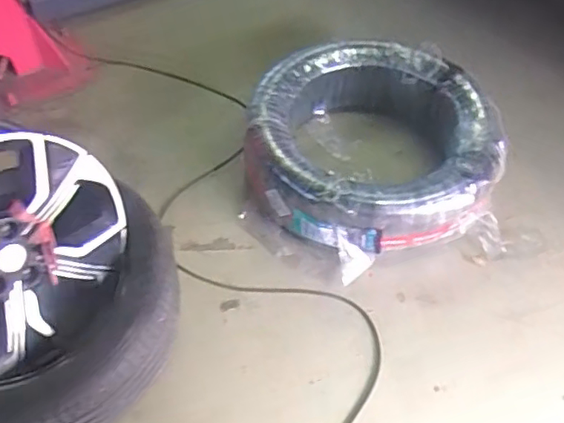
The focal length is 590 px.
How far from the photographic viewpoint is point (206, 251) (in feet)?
5.308

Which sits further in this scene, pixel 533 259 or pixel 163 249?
pixel 533 259

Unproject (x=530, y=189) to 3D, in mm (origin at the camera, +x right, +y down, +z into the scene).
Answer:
(817, -72, 1990)

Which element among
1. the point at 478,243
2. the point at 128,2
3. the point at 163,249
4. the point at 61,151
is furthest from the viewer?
the point at 128,2

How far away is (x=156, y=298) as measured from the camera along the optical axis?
1.266 meters

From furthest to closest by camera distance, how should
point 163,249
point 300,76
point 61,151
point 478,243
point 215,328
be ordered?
point 300,76 → point 478,243 → point 215,328 → point 163,249 → point 61,151

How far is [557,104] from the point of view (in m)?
2.027

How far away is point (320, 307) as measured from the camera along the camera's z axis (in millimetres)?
1503

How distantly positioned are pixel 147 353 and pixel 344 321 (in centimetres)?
50.6

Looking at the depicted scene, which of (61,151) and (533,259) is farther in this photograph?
(533,259)

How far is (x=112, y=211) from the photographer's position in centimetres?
126.9

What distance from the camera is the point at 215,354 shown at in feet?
4.678

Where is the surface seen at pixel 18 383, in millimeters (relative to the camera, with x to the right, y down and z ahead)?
(-522, 340, 1138)

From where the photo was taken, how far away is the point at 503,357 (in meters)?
1.437

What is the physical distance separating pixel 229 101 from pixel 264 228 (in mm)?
571

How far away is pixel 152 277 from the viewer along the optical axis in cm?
128.5

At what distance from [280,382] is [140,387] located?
32.5cm

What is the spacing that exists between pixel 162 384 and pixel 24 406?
344mm

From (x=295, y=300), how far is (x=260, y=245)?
205 mm

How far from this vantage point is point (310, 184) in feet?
4.864

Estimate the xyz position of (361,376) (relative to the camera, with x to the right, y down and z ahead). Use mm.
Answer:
(185, 388, 1391)

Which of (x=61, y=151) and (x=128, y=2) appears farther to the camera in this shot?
(x=128, y=2)

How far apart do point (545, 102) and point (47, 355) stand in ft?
5.730
